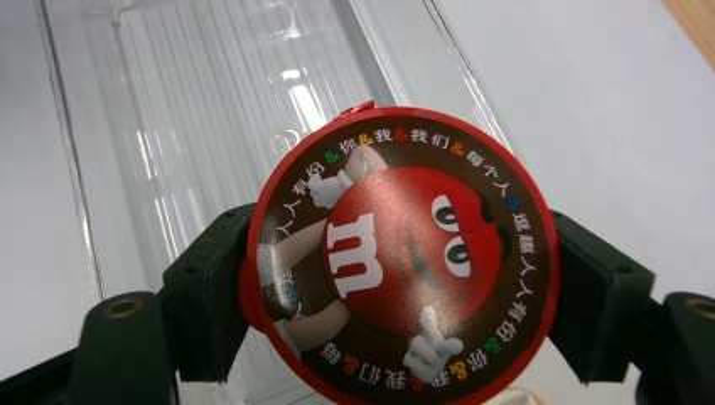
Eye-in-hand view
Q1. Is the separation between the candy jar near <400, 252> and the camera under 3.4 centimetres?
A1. nope

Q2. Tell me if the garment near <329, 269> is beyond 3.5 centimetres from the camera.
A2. The camera can't see the garment from here.

